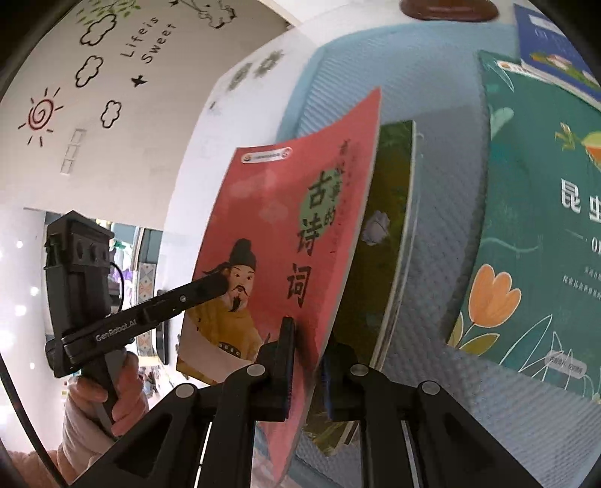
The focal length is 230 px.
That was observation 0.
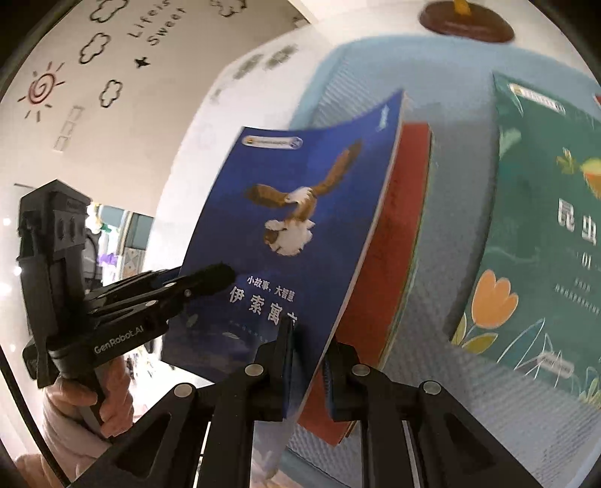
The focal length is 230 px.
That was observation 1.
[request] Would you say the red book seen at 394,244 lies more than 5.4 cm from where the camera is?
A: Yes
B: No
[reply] A
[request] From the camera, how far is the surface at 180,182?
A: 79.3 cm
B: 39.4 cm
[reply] B
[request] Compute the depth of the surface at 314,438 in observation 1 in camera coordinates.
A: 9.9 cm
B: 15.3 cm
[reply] B
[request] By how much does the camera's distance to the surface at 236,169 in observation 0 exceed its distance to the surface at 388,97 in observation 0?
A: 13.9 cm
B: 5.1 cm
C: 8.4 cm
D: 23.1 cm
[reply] B
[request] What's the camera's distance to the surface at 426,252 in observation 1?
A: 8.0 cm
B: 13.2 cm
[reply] B
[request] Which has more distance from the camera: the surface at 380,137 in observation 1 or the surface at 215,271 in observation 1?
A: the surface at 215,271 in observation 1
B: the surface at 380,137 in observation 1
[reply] A
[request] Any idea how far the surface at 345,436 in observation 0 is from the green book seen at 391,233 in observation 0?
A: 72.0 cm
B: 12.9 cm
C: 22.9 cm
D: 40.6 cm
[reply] B
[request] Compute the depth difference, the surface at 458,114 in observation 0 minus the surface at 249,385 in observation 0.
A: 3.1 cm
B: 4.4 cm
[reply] A
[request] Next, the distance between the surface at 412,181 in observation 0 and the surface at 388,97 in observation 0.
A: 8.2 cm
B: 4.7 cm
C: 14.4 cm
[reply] A
